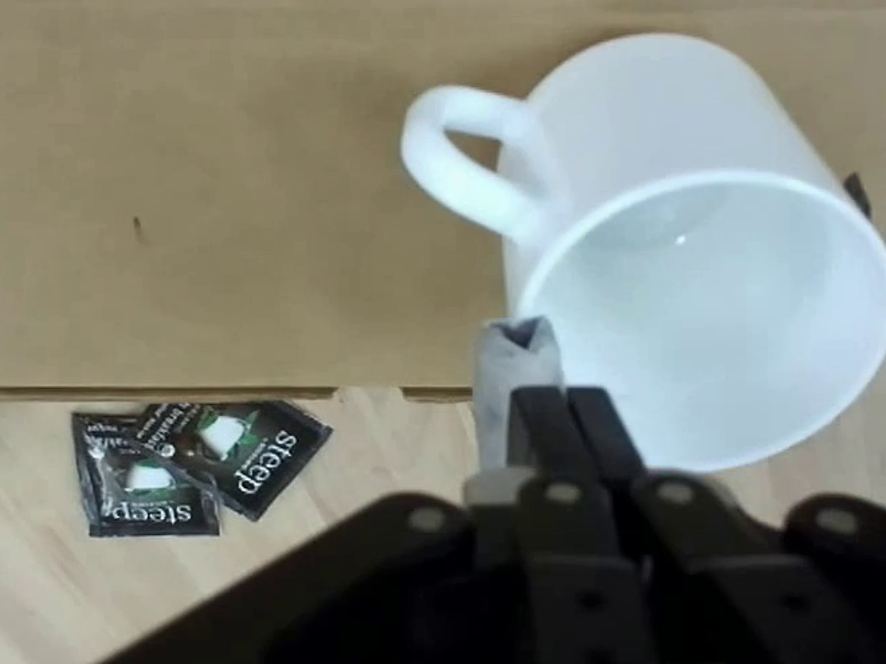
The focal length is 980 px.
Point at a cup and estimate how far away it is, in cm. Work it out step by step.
Position in the image: (694, 254)
Endpoints: (546, 78), (815, 431)
Apparent span = sqrt((815 - 546)^2 + (431 - 78)^2) = 444 px
True span: about 10.7 cm
Depth = focal length * true span / apparent span = 980 * 10.7 / 444 = 23.6 cm
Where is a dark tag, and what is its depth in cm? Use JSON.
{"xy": [240, 446], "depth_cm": 45.3}
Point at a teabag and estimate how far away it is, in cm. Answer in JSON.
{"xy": [145, 499], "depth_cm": 47.7}
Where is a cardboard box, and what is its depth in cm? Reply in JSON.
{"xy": [109, 57], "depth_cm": 26.7}
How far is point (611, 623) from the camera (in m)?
0.09
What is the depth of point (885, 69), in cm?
26.4
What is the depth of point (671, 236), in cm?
26.7
